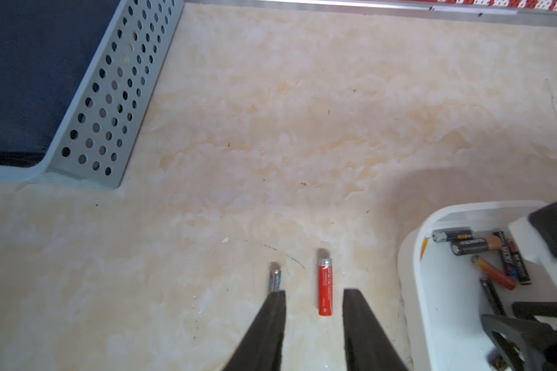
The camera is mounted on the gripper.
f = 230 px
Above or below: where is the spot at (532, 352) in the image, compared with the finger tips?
below
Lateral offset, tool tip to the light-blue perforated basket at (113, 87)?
left 19.3 cm
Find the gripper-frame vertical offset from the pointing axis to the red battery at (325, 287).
down 10.4 cm
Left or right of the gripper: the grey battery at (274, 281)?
left
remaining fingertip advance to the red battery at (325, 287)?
~8.7 cm
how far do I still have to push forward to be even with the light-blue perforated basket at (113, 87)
~17.2 cm
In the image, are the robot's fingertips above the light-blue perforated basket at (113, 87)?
no
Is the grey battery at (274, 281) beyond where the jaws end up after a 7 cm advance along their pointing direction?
yes
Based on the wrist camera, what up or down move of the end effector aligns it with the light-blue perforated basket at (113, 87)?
up 5.6 cm
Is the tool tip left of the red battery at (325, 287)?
yes
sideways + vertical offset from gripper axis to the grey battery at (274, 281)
left 3.6 cm, down 10.1 cm
